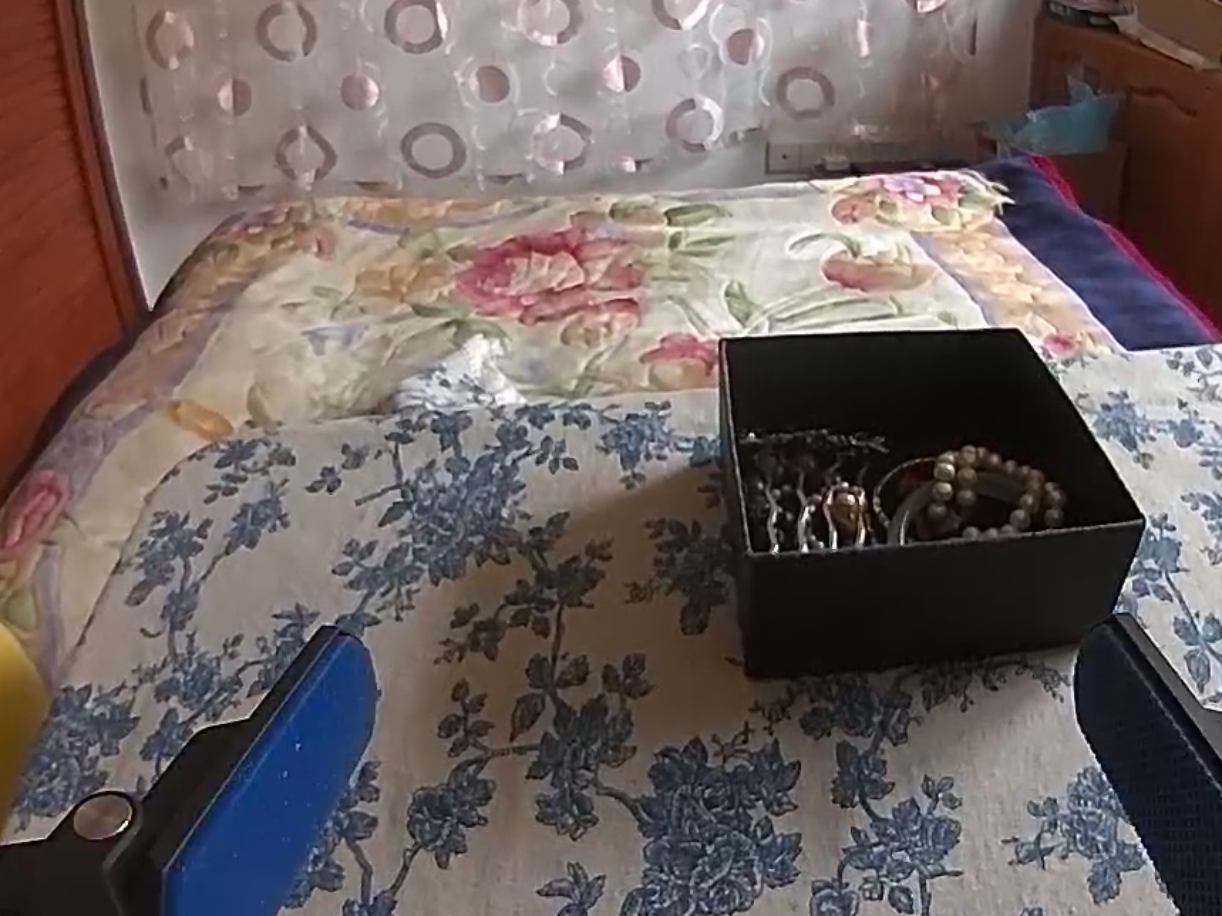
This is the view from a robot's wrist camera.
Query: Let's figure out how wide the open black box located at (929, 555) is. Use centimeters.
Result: 14 cm or so.
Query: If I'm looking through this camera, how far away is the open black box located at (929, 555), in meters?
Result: It's roughly 0.24 m from the lens.
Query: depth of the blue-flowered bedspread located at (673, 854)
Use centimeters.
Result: Approximately 22 cm.
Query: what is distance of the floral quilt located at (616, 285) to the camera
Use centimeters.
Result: I'd say 119 cm.
